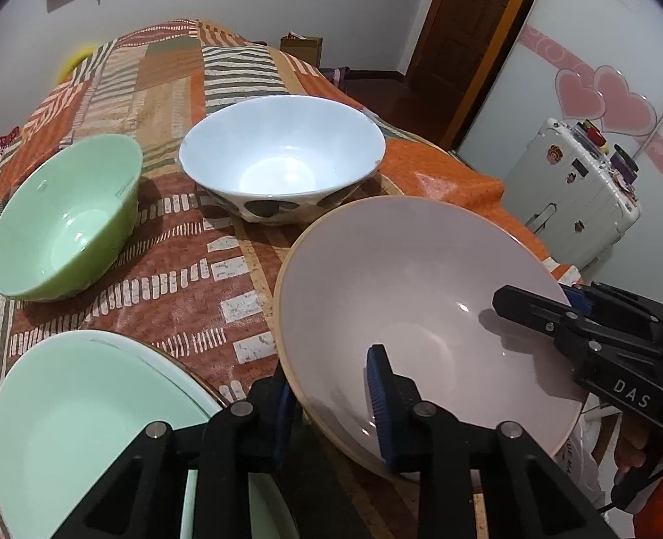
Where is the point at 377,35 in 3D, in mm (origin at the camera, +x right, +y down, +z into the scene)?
(311, -1659, 1532)

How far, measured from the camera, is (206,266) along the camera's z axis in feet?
0.516

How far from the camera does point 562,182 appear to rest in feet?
1.835

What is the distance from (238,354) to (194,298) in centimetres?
4.1

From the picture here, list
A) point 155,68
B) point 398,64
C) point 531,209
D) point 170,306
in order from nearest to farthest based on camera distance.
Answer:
1. point 170,306
2. point 155,68
3. point 531,209
4. point 398,64

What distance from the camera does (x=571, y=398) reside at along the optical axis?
3.87 inches

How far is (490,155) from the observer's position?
1.084m

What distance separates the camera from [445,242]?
0.559 ft

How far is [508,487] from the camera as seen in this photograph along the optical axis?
0.145ft

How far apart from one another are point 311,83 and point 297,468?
1.688 ft

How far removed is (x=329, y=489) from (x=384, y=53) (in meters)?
2.397

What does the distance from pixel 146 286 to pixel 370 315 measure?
5.12 inches

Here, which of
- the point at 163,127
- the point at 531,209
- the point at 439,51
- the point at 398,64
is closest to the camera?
the point at 163,127

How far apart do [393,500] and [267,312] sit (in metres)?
0.111

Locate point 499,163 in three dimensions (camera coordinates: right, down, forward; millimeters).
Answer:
(732, -475, 1059)

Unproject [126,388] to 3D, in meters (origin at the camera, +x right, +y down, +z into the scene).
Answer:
(-0.092, 0.052, 0.098)

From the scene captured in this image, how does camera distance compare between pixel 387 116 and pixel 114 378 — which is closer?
pixel 114 378

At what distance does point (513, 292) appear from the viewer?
0.435 feet

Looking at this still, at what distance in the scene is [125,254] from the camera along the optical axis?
15.7 centimetres

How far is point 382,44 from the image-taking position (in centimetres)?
162.3

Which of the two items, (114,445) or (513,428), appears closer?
(513,428)

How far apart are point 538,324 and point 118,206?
23.0cm

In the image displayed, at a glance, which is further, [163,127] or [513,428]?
[163,127]
